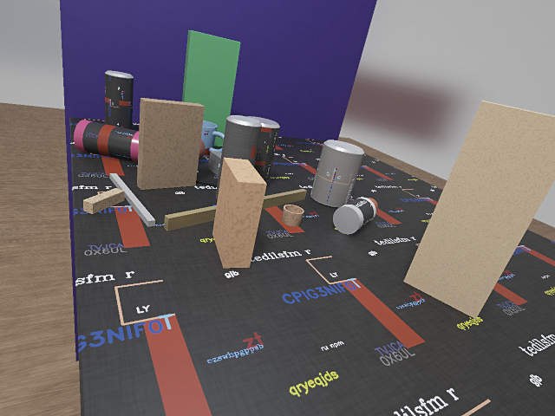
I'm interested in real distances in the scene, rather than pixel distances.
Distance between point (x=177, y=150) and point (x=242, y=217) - 23.1 centimetres
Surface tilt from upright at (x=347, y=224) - 0°
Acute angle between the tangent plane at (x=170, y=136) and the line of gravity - 0°
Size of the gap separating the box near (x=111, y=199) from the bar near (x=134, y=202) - 0.4 centimetres
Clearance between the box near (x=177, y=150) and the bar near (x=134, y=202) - 2.1 centimetres
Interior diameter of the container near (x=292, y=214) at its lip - 2.8 centimetres
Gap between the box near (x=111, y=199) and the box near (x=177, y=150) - 4.6 centimetres
